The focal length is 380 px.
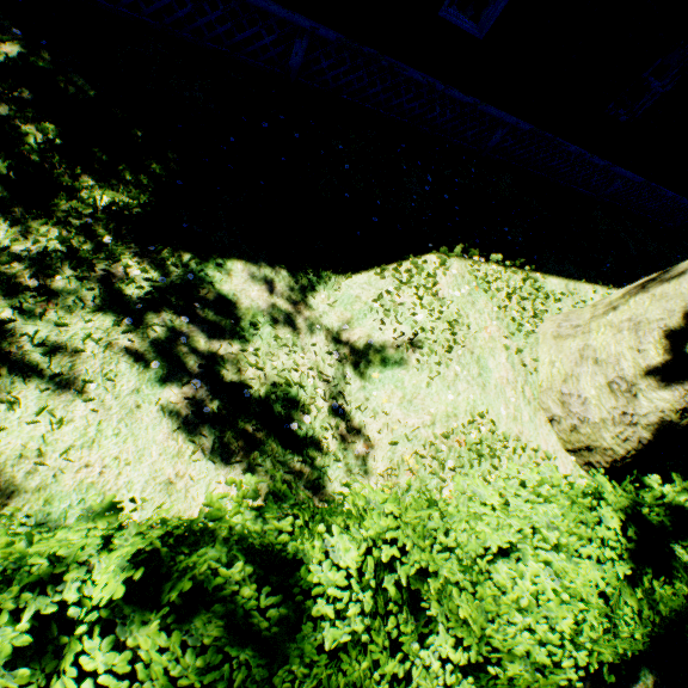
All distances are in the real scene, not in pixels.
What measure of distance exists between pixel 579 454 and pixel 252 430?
4249 millimetres

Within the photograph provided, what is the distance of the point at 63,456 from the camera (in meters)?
3.11

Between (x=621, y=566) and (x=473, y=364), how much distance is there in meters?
2.62

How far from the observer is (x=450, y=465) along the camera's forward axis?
4.16 m

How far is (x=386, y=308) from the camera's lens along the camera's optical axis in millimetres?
4753

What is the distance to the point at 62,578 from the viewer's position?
1672 mm

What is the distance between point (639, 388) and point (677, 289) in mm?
1346

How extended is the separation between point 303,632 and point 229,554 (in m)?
0.49

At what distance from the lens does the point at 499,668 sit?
8.37ft

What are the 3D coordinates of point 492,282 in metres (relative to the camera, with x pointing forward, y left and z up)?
(6.17, -2.40, 1.00)

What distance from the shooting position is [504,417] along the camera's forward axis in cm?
496

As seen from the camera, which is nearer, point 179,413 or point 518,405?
point 179,413

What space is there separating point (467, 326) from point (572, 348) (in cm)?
162

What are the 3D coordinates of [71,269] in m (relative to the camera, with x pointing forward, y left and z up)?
(3.75, 2.71, 0.75)

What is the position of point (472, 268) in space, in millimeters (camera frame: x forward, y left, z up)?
(6117, -2061, 1228)

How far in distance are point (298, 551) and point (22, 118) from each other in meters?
5.38

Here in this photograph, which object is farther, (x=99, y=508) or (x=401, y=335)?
(x=401, y=335)

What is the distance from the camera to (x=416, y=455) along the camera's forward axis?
4061 millimetres

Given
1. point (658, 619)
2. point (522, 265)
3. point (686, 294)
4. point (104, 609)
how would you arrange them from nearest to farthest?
point (104, 609) → point (658, 619) → point (686, 294) → point (522, 265)

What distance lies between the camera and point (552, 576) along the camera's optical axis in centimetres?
256

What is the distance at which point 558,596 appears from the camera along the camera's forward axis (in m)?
2.67

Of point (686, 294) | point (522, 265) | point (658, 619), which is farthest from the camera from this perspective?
point (522, 265)

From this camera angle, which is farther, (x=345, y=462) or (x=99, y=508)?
(x=345, y=462)
